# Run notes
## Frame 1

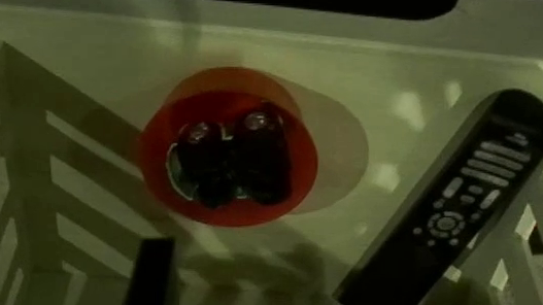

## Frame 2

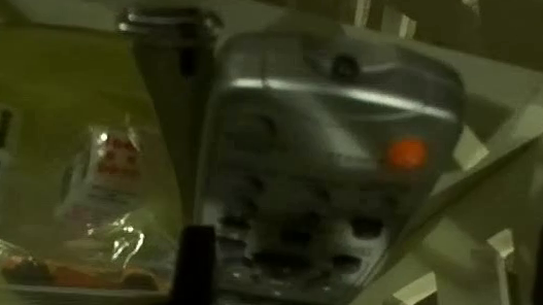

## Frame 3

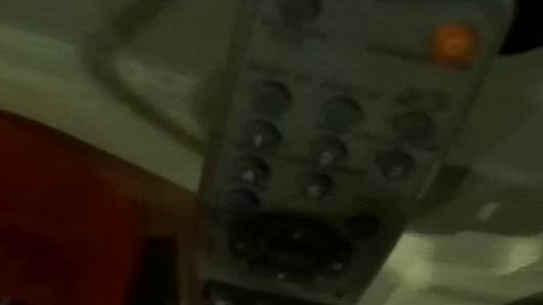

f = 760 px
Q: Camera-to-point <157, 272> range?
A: Roughly 0.137 m
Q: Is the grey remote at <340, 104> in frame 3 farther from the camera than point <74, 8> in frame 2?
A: No
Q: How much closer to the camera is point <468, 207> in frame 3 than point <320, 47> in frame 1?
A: 0.305 m
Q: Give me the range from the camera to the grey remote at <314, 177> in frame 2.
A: Roughly 0.152 m
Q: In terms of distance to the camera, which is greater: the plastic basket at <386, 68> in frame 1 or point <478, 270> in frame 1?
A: Point <478, 270> in frame 1
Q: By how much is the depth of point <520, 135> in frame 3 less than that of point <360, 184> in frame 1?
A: 0.384 m
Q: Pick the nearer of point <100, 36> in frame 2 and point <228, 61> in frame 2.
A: Point <228, 61> in frame 2
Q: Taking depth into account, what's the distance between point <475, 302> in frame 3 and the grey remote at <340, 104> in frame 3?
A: Roughly 0.123 m
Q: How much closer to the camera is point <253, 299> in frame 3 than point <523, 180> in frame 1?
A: 0.343 m
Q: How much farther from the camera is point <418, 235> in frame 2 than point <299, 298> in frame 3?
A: 0.080 m
